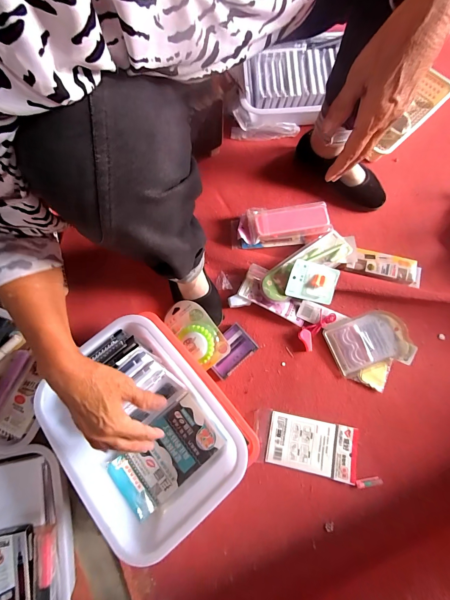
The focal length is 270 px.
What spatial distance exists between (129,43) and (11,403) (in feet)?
1.84

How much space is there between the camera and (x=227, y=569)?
0.49 meters

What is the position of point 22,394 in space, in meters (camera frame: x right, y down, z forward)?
(-0.360, 0.169, 0.476)

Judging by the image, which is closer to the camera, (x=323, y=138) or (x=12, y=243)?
(x=12, y=243)

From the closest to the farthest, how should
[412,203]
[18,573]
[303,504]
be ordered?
[18,573], [303,504], [412,203]

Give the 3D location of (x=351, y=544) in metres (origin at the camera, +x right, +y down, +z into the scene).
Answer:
(0.211, 0.407, 0.465)

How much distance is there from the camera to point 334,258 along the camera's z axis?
0.58 metres

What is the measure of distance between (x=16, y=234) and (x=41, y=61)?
0.648 ft

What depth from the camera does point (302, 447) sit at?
531mm

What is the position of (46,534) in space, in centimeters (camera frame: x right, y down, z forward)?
(-28.3, 37.2, 42.6)

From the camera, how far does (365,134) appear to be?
272 millimetres

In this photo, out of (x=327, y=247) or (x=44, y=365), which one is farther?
(x=327, y=247)

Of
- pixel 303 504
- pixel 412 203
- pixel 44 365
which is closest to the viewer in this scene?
pixel 44 365

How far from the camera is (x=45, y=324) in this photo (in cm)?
28.1

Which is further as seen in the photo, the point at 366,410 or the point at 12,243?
the point at 366,410

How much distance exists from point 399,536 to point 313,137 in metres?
0.74

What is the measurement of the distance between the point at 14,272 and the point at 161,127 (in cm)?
20.8

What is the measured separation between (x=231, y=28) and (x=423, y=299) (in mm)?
575

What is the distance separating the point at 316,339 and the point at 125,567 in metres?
0.54

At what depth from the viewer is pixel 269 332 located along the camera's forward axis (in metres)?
0.58

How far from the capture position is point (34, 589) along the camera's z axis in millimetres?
404

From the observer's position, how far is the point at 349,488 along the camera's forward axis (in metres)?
0.52

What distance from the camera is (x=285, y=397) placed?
0.55m
